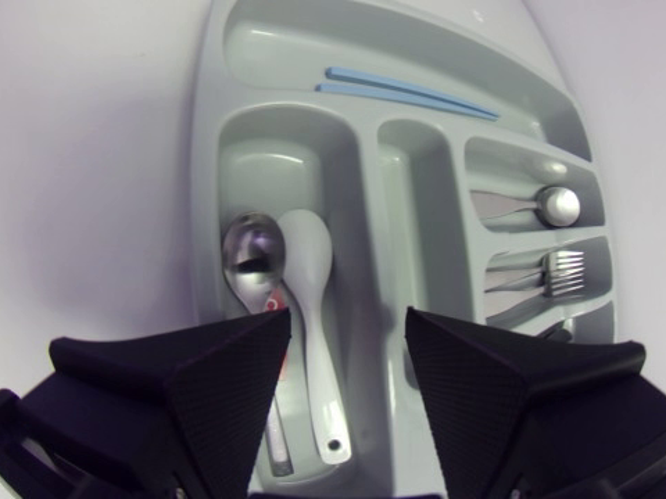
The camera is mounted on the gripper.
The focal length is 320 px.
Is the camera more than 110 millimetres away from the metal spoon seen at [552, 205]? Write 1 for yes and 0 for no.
1
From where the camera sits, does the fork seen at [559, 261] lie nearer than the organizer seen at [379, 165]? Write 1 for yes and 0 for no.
0
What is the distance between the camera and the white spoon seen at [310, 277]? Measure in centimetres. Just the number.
14
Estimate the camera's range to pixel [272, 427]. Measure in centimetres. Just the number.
13
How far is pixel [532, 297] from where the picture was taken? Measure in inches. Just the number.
9
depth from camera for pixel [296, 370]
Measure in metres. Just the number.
0.14
